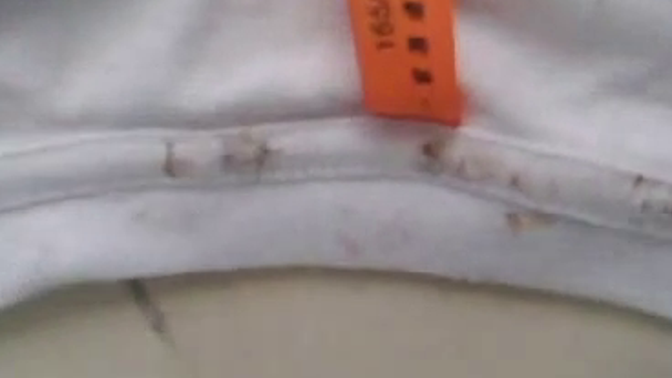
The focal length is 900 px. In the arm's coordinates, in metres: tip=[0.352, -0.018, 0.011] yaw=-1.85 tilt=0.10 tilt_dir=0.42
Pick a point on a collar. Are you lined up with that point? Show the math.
Collar: at (285, 181)
Spot straight below the gripper: (338, 241)
Error right in the image ≈ -0.008 m
Error up in the image ≈ 0.010 m
Image right, in the arm's axes = (cos(yaw), sin(yaw)) = (cos(-1.85), sin(-1.85)) = (-0.276, -0.961)
Image up, in the arm's axes = (-sin(yaw), cos(yaw)) = (0.961, -0.276)
Move = error right × image right + error up × image up = -0.008 × (-0.276, -0.961) + 0.010 × (0.961, -0.276) = (0.012, 0.005) m
Goal = tip + move = (0.352, -0.018) + (0.012, 0.005) = (0.364, -0.013) m
Length of the move = √(0.012² + 0.005²) = 0.013 m
Lined up (within 0.02 m)? 0.013 < 0.02, so yes
